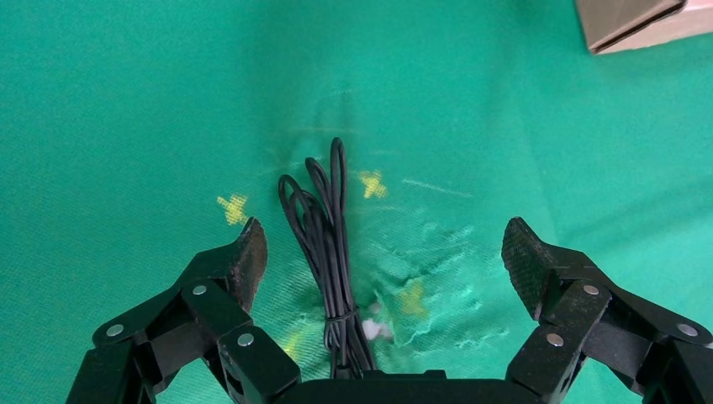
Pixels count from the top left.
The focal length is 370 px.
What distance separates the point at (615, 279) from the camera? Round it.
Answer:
Roughly 21 cm.
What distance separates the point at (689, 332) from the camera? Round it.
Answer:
Roughly 9 cm.
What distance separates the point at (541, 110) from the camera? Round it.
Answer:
Roughly 20 cm.
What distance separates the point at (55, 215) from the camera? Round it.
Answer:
Roughly 15 cm.
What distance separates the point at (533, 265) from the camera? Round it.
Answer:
Roughly 12 cm.
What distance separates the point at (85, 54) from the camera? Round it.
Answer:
Roughly 15 cm.
